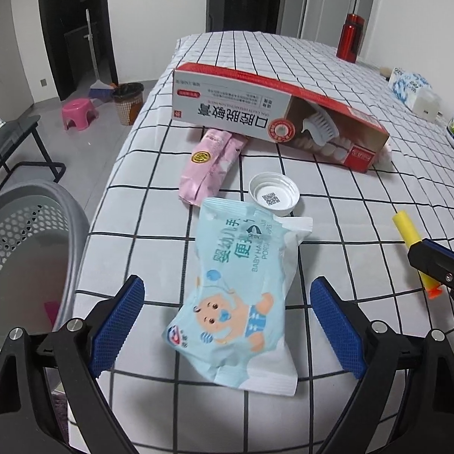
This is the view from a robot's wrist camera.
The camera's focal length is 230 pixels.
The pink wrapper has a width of 3.1 cm.
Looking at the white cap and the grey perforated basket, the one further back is the grey perforated basket.
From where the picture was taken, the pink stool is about 142.0 cm away.
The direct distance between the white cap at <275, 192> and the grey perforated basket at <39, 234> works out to 34.2 cm.
